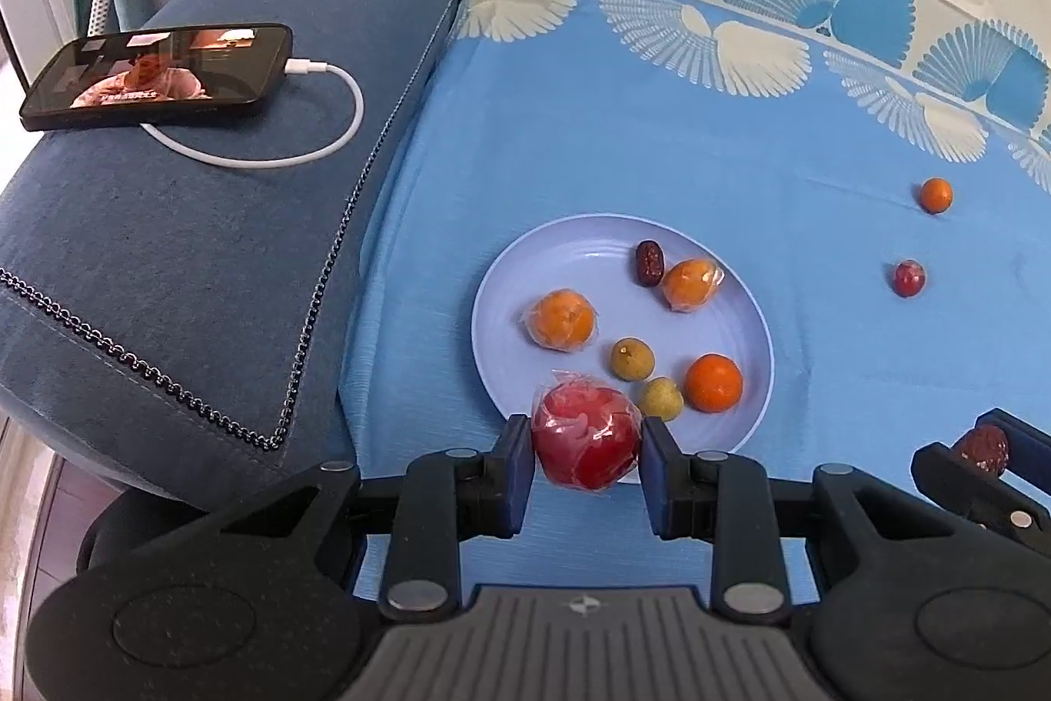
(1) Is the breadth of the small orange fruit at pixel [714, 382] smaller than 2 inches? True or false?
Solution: true
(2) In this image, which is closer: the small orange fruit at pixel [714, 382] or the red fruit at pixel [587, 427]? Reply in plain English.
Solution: the red fruit
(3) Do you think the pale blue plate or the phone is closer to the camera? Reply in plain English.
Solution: Should be the phone.
